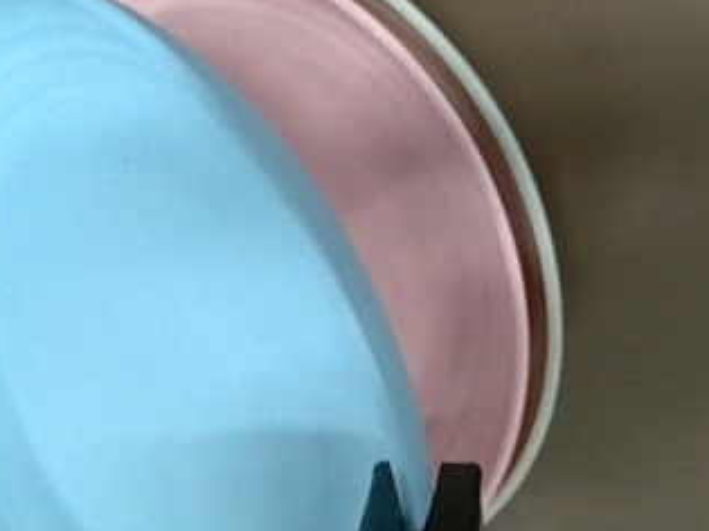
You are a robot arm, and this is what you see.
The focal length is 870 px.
camera range to the light blue plate at (97, 327) (millimeters): 230
sensor-to-spot at (131, 142) distance (millimeters): 200
real distance the light blue plate at (97, 327) to the spot at (151, 331) (millimeters): 17
depth reading for the spot at (39, 156) (millimeters): 217
the spot at (185, 55) depth value (millimeters): 154
the spot at (151, 331) camera distance (millimeters): 220
range delta the spot at (68, 230) minus the spot at (102, 70) (millimeters): 30
